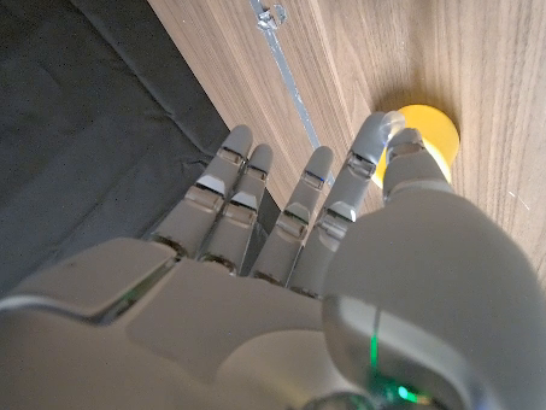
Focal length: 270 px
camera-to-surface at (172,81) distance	52 cm.
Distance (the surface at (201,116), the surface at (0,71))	28 cm.
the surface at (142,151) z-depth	52 cm.
